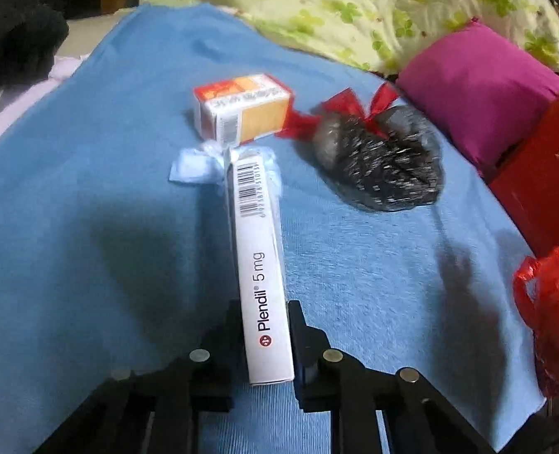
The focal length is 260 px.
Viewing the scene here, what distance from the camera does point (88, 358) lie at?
93 mm

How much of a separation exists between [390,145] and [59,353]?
264 mm

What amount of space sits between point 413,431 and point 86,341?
0.152 metres

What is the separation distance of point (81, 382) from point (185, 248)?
105 mm

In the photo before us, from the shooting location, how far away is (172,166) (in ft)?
0.597

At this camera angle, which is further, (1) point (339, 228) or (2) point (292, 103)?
(2) point (292, 103)

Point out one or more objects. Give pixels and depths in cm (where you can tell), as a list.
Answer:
- green-patterned quilt (345, 3)
- blue cloth (54, 248): 12.0 cm
- long white Plendil medicine box (260, 248): 10.3 cm
- orange-and-white box (244, 108): 19.0 cm
- crumpled pale-blue wrapper (196, 165): 17.4 cm
- magenta pillow (477, 82)

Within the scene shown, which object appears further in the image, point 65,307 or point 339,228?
point 339,228

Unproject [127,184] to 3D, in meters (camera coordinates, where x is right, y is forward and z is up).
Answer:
(-0.113, 0.164, 0.034)

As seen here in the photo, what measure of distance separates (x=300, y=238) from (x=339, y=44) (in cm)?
70.7

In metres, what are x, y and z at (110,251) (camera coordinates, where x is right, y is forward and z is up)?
(-0.105, 0.132, -0.014)

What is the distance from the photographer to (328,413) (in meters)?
0.108

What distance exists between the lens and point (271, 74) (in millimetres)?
340

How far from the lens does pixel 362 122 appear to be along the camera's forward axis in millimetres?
193

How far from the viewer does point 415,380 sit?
0.061 m

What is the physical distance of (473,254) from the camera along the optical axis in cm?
20.9

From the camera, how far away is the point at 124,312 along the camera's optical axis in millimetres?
115

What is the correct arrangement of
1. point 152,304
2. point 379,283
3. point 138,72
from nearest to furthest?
1. point 152,304
2. point 379,283
3. point 138,72
